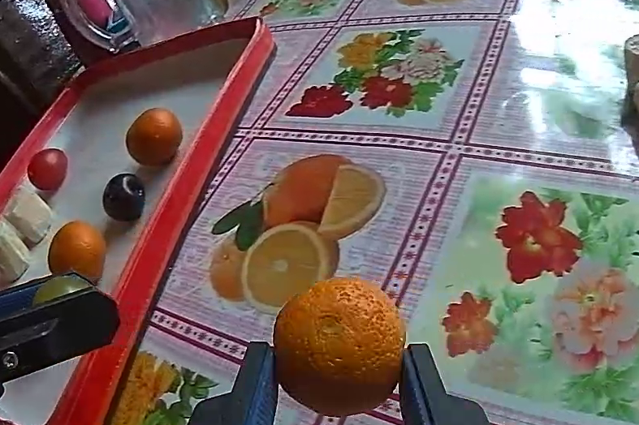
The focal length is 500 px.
[request] When rendering a z-buffer whose values increase with distance from the camera, which has the larger value, the orange located at column 342, row 337 or the red tomato located at column 48, row 165?
[reply] The red tomato.
[request] One person says the red tomato located at column 48, row 165 is left of the orange located at column 342, row 337 in the camera view; another says right. Which word did the correct person use: left or right?
[reply] Left.
[request] Assuming identical actual sizes, which would cover more pixels: the orange located at column 342, row 337 or the red tomato located at column 48, row 165?
[reply] The orange.
[request] Measuring horizontal pixel position from the image's left edge, is the orange located at column 342, row 337 farther from that edge than the red tomato located at column 48, row 165?
[reply] Yes.
